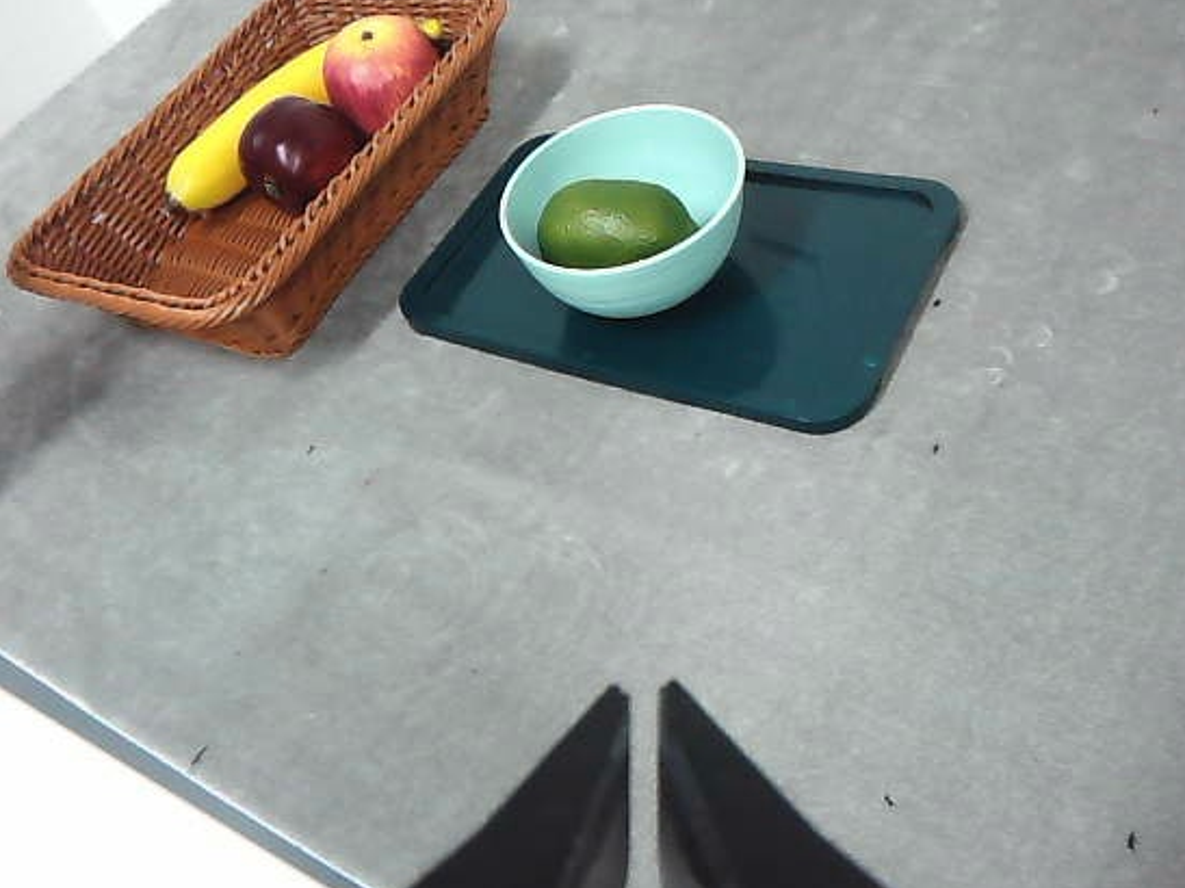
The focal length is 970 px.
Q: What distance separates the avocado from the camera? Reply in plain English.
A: The depth is 463 millimetres.
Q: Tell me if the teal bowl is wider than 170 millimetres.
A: No
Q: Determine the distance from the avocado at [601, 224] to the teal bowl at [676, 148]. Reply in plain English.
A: My estimate is 71 millimetres.
